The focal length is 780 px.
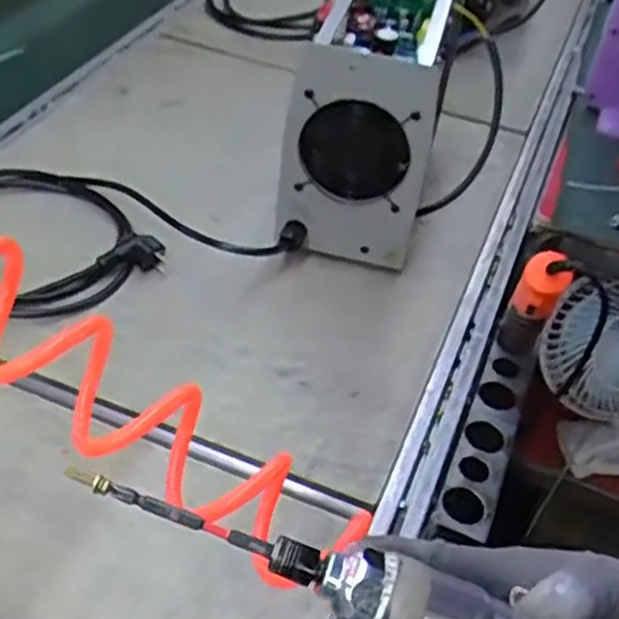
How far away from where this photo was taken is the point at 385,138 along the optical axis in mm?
786

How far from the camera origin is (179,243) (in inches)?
33.76

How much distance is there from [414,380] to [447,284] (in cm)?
18.7

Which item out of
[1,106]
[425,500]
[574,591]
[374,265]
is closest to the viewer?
[574,591]

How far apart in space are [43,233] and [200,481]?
406 millimetres

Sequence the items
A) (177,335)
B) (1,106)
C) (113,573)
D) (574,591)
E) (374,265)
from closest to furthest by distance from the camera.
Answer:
(574,591) < (113,573) < (177,335) < (374,265) < (1,106)

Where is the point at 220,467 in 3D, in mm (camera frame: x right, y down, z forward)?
(-80, 142, 693)

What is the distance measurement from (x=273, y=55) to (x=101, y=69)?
291mm

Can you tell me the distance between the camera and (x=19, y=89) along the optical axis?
3.912 feet

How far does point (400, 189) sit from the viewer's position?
0.824 meters

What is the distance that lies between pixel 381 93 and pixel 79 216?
0.392m

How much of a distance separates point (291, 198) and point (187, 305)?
0.172 meters

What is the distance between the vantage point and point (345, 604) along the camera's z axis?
1.120 ft

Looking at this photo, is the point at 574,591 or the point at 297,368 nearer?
the point at 574,591

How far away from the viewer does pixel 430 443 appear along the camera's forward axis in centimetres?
73.9

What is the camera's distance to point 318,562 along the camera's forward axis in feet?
1.156

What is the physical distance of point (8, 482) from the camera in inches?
25.20

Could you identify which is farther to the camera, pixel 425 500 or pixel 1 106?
pixel 1 106

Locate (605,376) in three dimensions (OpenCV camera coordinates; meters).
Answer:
(0.392, 0.090, 1.048)

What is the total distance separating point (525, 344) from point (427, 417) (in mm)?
167

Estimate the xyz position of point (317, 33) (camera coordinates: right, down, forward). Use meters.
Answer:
(0.008, -0.314, 0.922)

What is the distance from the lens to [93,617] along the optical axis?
0.569 m

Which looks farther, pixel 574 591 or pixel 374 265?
pixel 374 265
